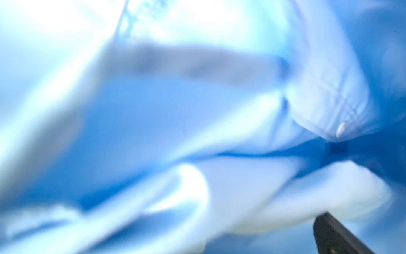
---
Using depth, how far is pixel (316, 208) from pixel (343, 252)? about 0.030 m
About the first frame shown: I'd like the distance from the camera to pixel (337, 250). about 0.072 m
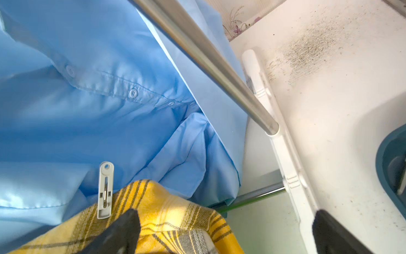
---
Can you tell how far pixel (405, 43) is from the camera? about 0.248 m
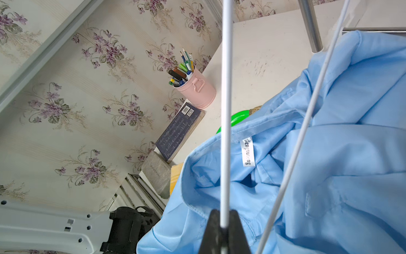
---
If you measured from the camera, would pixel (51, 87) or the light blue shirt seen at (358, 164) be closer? the light blue shirt seen at (358, 164)
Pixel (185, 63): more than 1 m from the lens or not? no
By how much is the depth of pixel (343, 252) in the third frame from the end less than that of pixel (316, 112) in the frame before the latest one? 0.231 m
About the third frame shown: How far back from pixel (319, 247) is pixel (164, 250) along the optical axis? about 0.119 m
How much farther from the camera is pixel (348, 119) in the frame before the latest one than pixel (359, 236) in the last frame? 0.131 m
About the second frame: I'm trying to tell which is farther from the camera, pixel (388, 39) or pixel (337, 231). pixel (388, 39)
